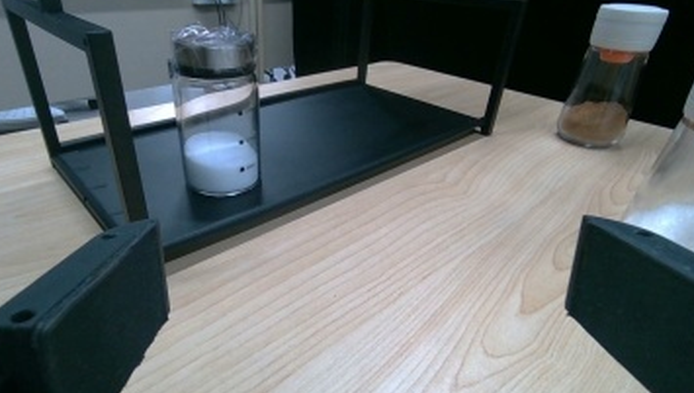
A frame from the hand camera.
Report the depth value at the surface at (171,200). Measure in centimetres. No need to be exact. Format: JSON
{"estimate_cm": 32}

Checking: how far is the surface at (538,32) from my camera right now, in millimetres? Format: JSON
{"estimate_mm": 937}

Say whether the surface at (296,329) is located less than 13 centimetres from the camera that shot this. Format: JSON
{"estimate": false}

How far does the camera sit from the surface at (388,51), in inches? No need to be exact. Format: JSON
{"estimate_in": 50}

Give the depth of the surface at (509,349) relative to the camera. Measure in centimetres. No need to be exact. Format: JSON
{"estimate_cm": 23}

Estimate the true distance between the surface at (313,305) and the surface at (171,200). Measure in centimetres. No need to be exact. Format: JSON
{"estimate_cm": 15}

